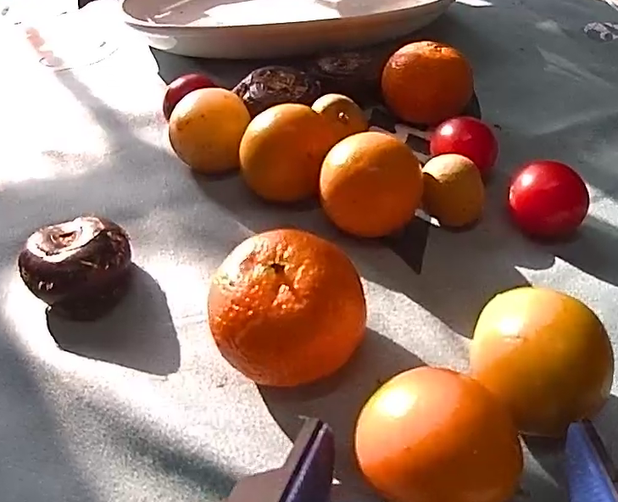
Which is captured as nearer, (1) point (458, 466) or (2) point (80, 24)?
(1) point (458, 466)

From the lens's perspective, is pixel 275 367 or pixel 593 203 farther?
pixel 593 203

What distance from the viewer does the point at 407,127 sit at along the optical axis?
0.827ft

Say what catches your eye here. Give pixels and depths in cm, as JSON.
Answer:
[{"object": "yellow-orange fruit", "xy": [542, 358], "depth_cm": 11.1}, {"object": "small orange", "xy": [437, 442], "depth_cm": 10.0}, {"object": "empty white oval plate", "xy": [242, 4], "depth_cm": 39.3}, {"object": "dark brown fruit", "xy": [75, 263], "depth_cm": 16.1}]

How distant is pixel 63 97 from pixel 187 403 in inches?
9.52

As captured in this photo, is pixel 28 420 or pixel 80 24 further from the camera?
pixel 80 24

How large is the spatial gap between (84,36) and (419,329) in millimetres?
377

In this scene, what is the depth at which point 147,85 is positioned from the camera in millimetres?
297

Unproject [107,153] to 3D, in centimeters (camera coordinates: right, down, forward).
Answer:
(-10.3, -4.8, 24.4)

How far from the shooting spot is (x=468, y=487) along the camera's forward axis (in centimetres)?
9.9

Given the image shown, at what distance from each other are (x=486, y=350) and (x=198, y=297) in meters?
0.10

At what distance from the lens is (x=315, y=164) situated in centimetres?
19.3

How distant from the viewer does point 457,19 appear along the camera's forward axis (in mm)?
373

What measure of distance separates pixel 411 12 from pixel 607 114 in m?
0.13

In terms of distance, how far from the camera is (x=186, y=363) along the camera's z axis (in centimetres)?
15.4

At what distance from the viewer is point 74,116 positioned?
0.904 feet

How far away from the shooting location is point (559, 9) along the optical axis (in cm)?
38.1

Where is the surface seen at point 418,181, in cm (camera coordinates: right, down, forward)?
(3.7, -2.4, 17.6)
